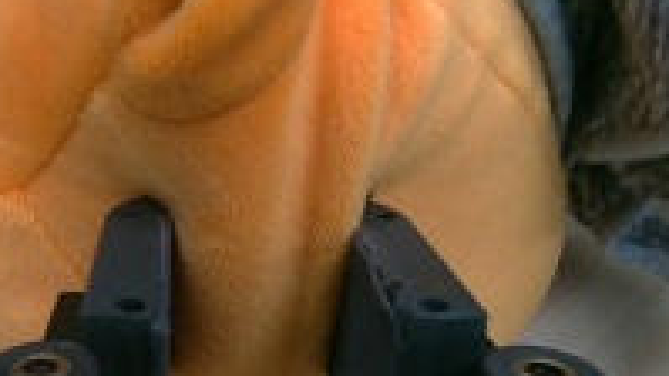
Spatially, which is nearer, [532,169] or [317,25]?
[317,25]

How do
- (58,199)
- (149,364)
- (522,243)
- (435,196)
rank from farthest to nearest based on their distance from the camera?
1. (522,243)
2. (435,196)
3. (58,199)
4. (149,364)

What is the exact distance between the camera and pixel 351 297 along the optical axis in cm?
9.3

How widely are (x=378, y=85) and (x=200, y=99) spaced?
0.075 ft

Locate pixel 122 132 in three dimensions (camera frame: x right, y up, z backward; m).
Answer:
(-0.027, 0.007, -0.090)

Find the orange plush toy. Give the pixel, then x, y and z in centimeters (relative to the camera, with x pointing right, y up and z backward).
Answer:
[233,122], at (-1.2, 0.8, -8.8)

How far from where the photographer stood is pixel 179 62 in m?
0.083

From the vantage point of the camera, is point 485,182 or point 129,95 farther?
point 485,182

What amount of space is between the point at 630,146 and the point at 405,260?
0.224ft

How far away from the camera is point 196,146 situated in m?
0.089

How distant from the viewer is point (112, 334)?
0.072 metres

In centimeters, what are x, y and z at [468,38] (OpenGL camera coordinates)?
(2.1, 2.4, -12.6)

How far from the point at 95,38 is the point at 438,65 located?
0.154 feet

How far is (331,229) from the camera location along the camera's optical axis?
95 millimetres

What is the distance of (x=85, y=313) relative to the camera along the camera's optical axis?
0.235 ft

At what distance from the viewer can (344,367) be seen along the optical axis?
0.095m

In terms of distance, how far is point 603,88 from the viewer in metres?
0.142

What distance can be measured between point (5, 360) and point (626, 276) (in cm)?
20.3
